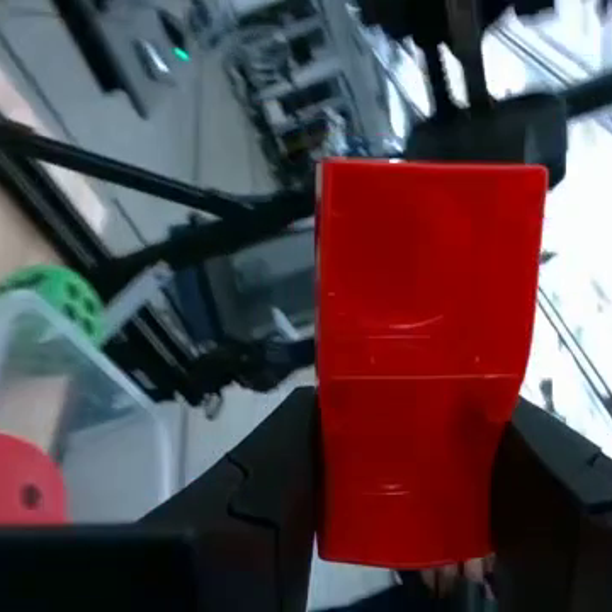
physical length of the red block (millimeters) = 64
